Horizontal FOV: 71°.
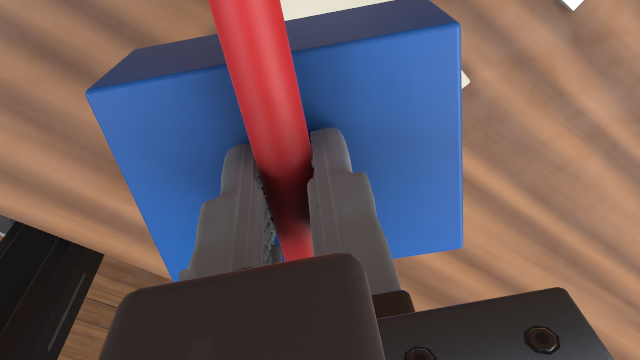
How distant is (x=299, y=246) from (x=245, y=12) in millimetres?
76

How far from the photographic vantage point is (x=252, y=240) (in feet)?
0.362

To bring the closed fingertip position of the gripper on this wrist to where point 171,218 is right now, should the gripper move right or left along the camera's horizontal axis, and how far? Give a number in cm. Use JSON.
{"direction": "left", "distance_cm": 4.5}

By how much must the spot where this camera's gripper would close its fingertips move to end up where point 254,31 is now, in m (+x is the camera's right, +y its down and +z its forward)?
(-0.006, -0.033, -0.046)

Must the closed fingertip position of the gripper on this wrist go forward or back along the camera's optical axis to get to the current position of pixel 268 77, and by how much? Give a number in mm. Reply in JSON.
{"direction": "back", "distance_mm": 40}

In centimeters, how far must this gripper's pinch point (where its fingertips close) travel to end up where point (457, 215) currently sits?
6.6

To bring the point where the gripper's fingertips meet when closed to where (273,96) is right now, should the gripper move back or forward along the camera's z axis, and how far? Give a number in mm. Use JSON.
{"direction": "back", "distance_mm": 37}

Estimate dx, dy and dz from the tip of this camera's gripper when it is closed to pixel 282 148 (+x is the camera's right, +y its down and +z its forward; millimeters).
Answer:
(-1, -6, -28)

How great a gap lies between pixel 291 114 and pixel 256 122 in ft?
0.033

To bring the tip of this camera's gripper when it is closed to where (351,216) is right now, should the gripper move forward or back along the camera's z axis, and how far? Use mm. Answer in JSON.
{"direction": "back", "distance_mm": 48}

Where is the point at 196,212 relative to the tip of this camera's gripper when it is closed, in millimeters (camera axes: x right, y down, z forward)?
(-36, 16, 10)

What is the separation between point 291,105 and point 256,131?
0.040ft

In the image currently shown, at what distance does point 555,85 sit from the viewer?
345 mm

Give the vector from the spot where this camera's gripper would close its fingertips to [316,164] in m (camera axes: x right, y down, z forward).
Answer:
(0.009, -0.001, -0.026)

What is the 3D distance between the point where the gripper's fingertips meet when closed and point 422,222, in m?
0.055

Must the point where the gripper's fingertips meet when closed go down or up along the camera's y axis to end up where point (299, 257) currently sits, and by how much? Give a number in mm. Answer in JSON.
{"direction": "down", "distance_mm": 30}

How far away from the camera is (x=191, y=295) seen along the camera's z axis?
0.178ft

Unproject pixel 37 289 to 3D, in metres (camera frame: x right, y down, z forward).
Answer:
(-0.537, 0.208, 0.858)

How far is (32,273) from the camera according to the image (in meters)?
0.899

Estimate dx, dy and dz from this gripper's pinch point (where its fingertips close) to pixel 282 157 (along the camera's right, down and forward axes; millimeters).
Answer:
(-1, -3, -27)
